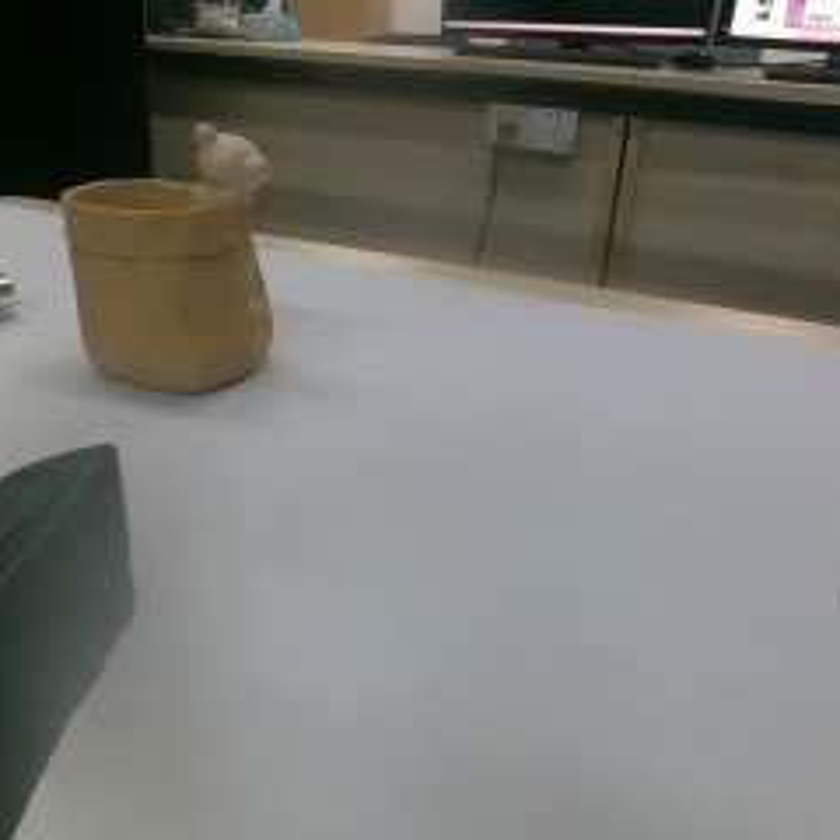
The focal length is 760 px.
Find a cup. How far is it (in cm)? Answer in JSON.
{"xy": [166, 271], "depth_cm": 30.2}
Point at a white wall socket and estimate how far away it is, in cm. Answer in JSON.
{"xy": [537, 131], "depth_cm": 141.8}
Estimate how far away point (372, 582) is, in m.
0.23
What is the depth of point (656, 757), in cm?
17.6
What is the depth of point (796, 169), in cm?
133.1
